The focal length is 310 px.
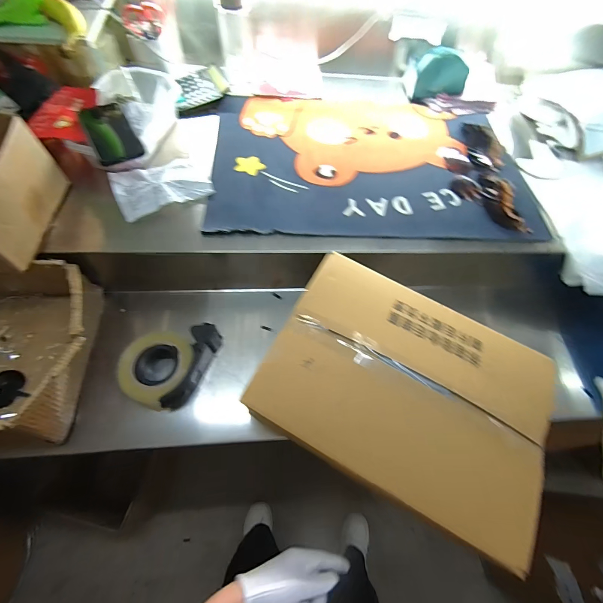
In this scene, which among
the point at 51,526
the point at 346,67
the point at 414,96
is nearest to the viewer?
the point at 414,96

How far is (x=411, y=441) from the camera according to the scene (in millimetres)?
429

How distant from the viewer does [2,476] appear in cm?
92.8

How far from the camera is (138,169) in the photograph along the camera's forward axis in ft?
2.029

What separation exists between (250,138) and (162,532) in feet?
4.153

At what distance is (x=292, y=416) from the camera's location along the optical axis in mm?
437

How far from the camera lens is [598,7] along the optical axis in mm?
729

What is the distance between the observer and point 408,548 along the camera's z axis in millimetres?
1155

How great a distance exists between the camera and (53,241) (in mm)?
543

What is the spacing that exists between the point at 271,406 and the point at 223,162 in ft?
1.634

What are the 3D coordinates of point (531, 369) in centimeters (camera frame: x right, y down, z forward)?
(35.0, 10.2, 46.1)

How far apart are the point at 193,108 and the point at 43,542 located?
1362 millimetres

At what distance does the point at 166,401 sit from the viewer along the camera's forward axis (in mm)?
531

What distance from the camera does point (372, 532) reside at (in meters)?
1.152

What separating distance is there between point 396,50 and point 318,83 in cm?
26.4

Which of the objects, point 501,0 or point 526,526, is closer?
point 526,526

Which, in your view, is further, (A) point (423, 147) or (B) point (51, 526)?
(B) point (51, 526)

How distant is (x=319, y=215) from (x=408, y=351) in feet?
0.989

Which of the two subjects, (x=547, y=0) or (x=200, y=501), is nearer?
(x=547, y=0)

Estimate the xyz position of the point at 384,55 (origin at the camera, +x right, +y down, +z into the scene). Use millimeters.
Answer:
(239, -706, 861)

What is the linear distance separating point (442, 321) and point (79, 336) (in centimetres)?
57.5

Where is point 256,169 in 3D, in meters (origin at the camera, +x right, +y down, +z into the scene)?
(-0.092, -0.276, 0.639)

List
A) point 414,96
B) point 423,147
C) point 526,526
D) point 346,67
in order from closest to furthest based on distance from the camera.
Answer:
point 526,526 → point 423,147 → point 414,96 → point 346,67
